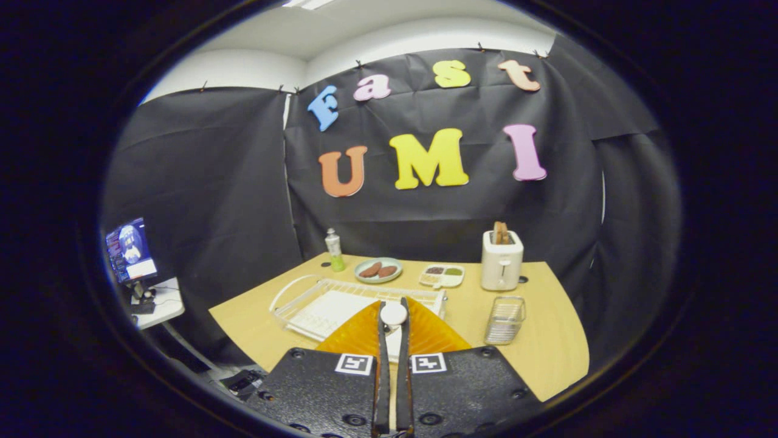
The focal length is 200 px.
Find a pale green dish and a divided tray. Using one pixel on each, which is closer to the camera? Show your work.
Pale green dish: pixel (377, 270), depth ≈ 78.7 cm
Divided tray: pixel (442, 275), depth ≈ 69.6 cm
Compare the depths: 69.6 < 78.7
Closer: divided tray
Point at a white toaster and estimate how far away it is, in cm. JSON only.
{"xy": [501, 260], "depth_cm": 51.7}
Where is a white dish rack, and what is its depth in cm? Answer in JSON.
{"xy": [316, 303], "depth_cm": 53.8}
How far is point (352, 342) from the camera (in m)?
0.081
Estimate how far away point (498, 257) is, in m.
0.521
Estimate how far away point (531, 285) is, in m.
0.516
